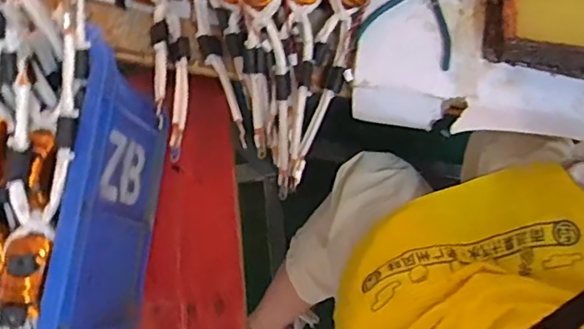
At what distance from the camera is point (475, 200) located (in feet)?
2.106

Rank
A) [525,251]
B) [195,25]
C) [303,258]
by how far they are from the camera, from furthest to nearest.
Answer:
1. [303,258]
2. [195,25]
3. [525,251]

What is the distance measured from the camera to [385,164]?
783mm

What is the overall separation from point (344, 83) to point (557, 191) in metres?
0.292

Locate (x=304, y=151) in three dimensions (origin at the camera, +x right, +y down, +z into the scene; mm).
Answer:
(20, -19, 668)

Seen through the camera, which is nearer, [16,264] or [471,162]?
[16,264]

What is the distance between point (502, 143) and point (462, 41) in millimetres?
144

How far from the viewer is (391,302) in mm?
604

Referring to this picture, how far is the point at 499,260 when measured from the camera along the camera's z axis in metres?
0.623

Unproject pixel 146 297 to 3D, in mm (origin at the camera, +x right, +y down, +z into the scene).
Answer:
(-175, 163, 706)

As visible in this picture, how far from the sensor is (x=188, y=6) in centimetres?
73.9

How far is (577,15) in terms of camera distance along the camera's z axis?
1.985ft

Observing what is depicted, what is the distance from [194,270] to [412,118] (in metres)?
0.337

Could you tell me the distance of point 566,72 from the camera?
1.988 ft

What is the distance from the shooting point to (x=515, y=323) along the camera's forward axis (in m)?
0.496

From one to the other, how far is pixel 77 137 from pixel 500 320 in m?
0.451

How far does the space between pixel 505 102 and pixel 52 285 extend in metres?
0.520

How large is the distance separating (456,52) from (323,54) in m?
0.173

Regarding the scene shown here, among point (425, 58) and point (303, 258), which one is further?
point (303, 258)

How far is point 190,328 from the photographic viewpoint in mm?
693

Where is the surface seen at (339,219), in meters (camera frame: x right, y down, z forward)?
(0.073, 0.077, 0.763)

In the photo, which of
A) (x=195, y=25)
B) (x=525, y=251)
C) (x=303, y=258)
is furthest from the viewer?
(x=303, y=258)

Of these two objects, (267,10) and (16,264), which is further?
(267,10)
